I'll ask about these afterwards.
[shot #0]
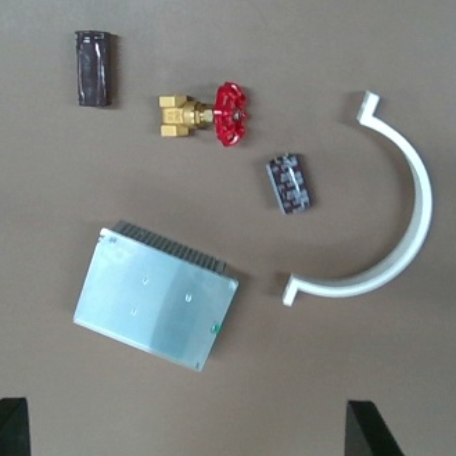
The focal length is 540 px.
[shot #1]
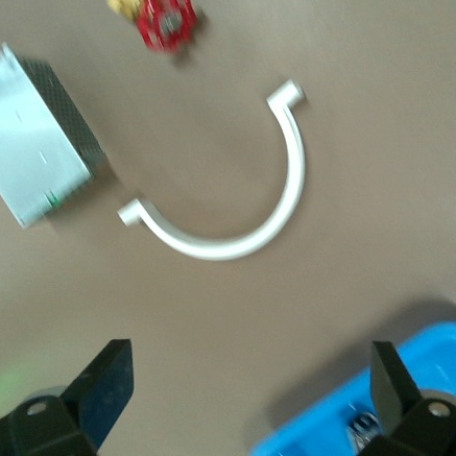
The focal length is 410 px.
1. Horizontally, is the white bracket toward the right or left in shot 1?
left
